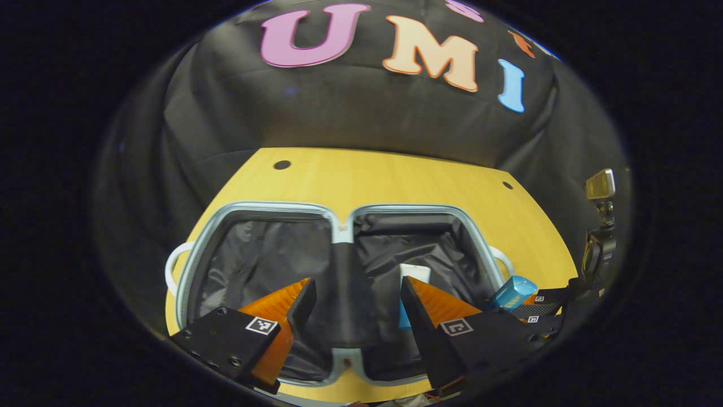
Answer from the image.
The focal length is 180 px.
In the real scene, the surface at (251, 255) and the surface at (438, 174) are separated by 57.4 centimetres, point to point.
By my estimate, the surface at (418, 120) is 51.4 centimetres from the camera.
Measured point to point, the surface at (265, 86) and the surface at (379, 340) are 72.3 centimetres apart.
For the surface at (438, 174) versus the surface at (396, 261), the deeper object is the surface at (438, 174).
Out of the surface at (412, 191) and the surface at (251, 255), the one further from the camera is the surface at (412, 191).
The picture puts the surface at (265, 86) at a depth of 37.3 centimetres.
